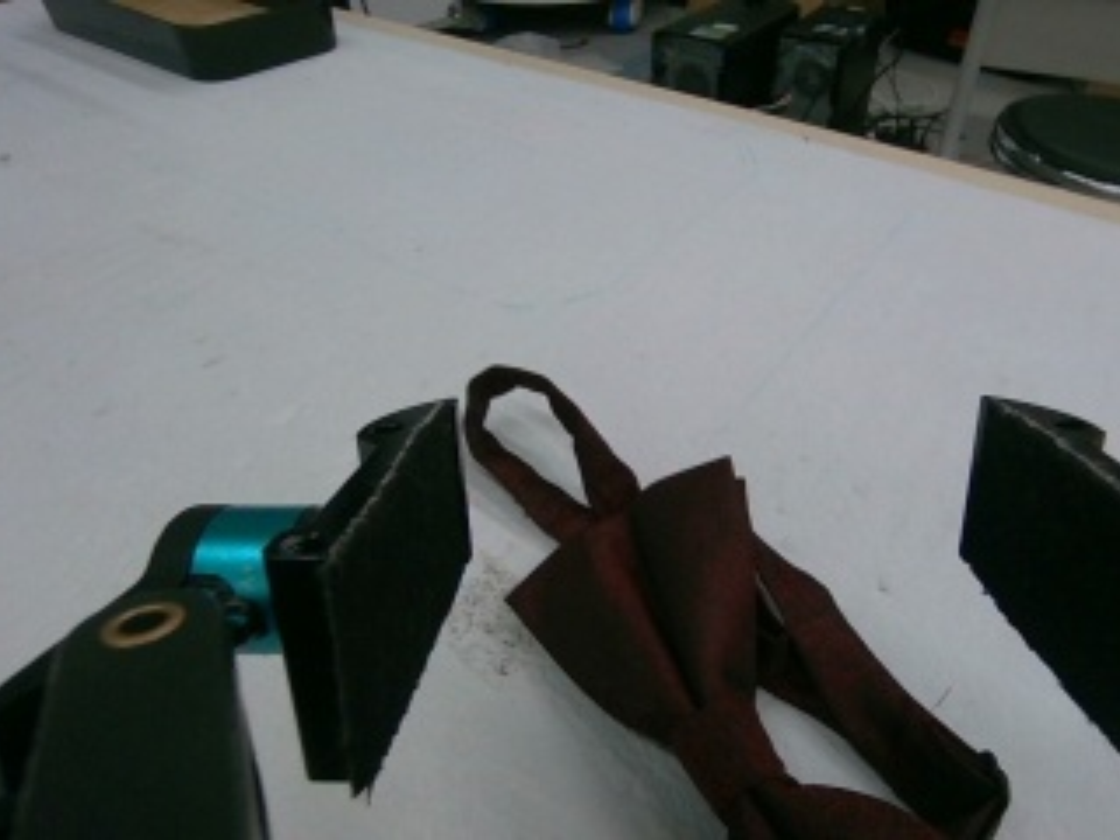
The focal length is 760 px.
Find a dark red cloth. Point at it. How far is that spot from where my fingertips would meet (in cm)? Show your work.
Where the fingertips would meet: pixel (696, 476), depth: about 11.2 cm
Dark red cloth: pixel (670, 610), depth: about 15.2 cm
Forward = object depth - fingertip depth = 15.2 - 11.2 = 4.0 cm
Right of the fingertips: about -0.2 cm
Down from the fingertips: about 3.0 cm
Total distance = sqrt(forward^2 + right^2 + down^2) = sqrt(4.0^2 + (-0.2)^2 + 3.0^2) = 5.0 cm
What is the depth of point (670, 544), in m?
0.160
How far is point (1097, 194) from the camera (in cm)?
92.5
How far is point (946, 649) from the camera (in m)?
0.169
